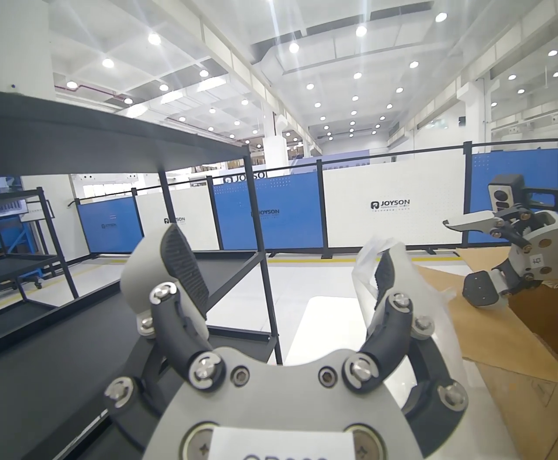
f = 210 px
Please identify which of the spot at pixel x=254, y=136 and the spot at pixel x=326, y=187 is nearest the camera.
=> the spot at pixel x=326, y=187
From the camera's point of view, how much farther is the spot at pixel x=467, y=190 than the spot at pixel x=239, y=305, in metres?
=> 0.29 m
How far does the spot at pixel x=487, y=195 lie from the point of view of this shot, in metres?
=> 1.99 m
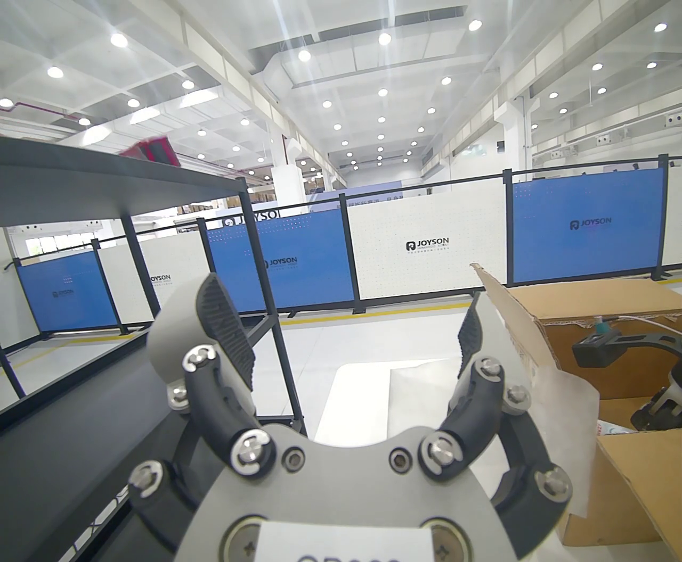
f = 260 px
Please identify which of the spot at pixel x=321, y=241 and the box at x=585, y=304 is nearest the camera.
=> the box at x=585, y=304
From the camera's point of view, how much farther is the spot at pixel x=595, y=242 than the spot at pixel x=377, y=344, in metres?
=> 0.31 m
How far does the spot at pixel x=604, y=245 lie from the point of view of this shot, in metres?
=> 2.24 m
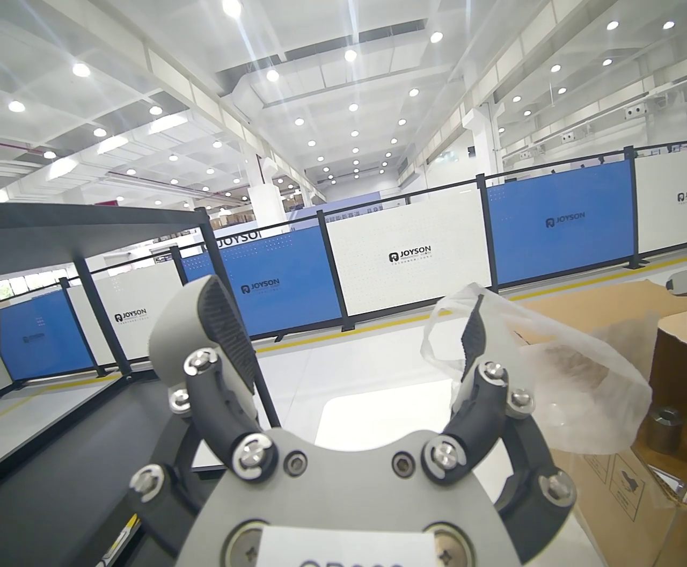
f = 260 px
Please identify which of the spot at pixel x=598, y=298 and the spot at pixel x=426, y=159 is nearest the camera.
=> the spot at pixel x=598, y=298
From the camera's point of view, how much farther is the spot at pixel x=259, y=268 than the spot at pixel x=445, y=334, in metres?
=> 0.42 m
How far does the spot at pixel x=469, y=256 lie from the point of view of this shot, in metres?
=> 2.41 m
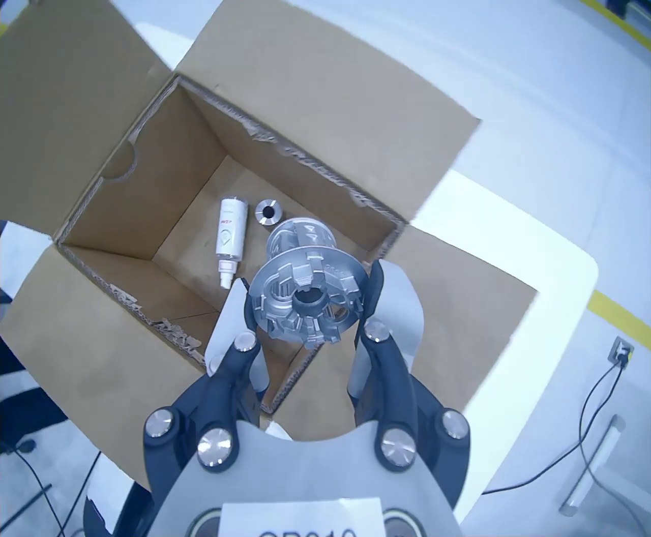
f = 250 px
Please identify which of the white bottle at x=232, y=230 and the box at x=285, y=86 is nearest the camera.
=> the box
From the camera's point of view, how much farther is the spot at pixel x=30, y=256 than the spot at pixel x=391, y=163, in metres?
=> 0.18 m
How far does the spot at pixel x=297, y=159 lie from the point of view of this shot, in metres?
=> 0.27 m
